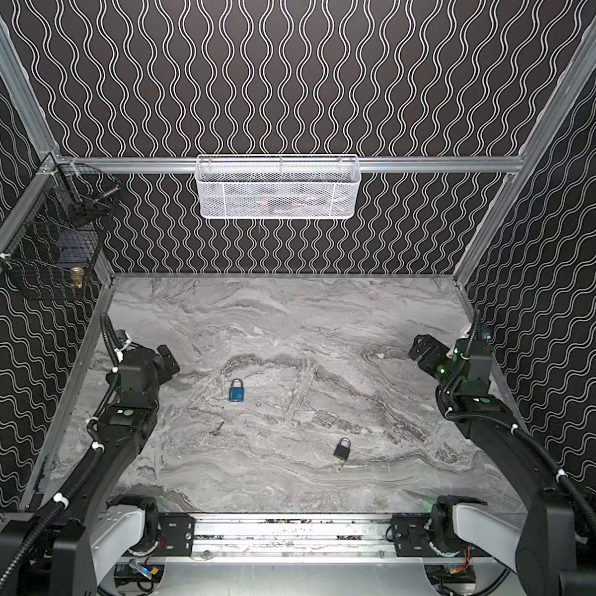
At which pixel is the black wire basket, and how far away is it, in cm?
(63, 221), 101.2 cm
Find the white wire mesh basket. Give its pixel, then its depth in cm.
(324, 191), 95.9 cm
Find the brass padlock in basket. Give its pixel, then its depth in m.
(77, 272), 0.825 m
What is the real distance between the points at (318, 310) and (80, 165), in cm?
75.2
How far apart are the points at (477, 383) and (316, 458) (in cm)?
38.9
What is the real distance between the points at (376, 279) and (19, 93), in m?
1.05
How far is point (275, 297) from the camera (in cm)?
116.8
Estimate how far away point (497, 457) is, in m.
0.55
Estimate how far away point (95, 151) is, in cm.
93.9
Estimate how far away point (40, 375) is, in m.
0.91
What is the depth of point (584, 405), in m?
0.76
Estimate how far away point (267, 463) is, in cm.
85.1
